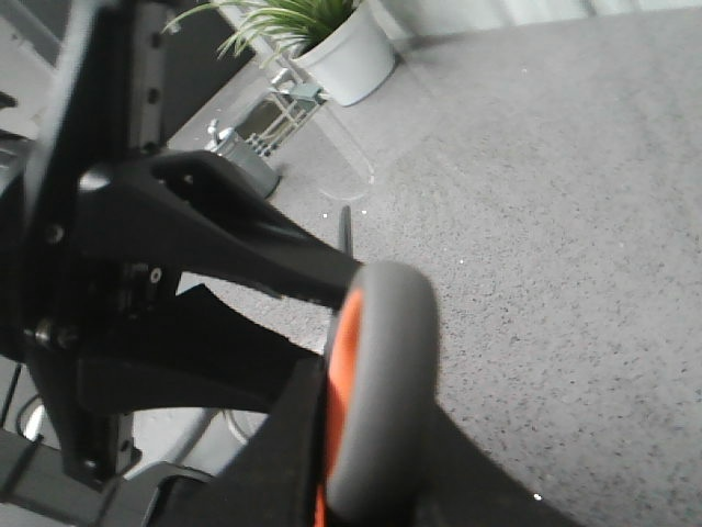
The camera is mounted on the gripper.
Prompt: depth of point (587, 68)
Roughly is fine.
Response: The camera sees point (587, 68) at a depth of 59 cm.

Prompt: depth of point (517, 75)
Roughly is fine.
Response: The camera sees point (517, 75) at a depth of 68 cm.

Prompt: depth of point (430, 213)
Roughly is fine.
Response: The camera sees point (430, 213) at a depth of 59 cm.

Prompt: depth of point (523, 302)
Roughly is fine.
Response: The camera sees point (523, 302) at a depth of 42 cm.

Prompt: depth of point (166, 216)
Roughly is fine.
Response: The camera sees point (166, 216) at a depth of 14 cm.

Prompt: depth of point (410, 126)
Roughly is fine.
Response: The camera sees point (410, 126) at a depth of 78 cm.

